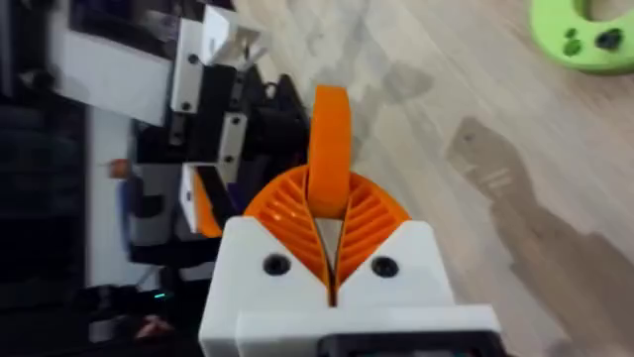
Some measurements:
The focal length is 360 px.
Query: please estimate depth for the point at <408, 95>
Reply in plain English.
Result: Maybe 34.9 centimetres.
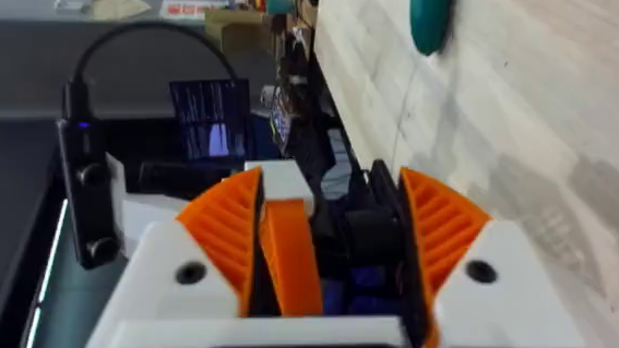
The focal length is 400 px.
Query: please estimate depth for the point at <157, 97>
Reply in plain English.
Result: Maybe 284.2 centimetres.
